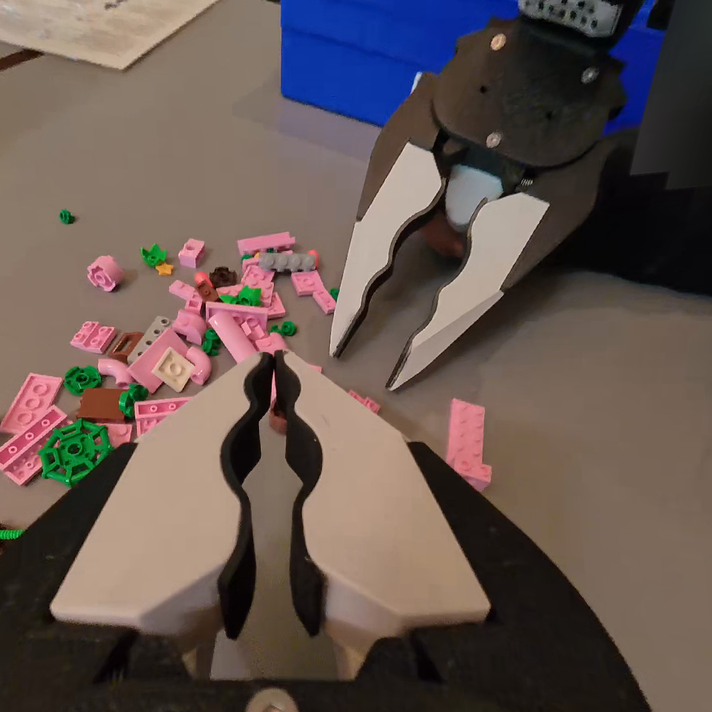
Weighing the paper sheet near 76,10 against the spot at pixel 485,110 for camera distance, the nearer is the spot at pixel 485,110.
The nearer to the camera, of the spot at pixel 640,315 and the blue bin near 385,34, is the spot at pixel 640,315.
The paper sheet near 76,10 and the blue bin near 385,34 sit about 13.9 inches from each other.
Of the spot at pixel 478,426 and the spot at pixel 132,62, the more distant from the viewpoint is the spot at pixel 132,62.
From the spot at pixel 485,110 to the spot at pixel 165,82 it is 12.9 inches.
